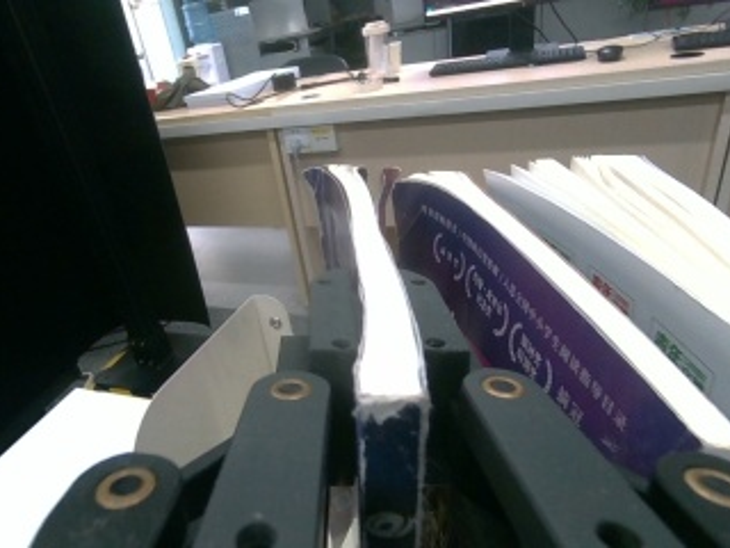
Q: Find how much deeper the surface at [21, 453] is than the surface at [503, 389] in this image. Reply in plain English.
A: Close to 38.7 centimetres.
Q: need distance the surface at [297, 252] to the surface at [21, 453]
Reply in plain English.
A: That's roughly 133.4 centimetres.
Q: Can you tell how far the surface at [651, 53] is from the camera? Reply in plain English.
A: Its depth is about 137.4 centimetres.
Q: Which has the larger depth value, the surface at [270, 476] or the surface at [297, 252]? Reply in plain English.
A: The surface at [297, 252], I'd say.
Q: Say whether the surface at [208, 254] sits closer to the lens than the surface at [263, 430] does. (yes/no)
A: No.
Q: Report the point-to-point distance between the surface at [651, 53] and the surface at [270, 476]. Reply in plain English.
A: approx 163.9 centimetres
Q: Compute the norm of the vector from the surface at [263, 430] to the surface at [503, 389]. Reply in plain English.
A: The distance is about 3.5 centimetres.
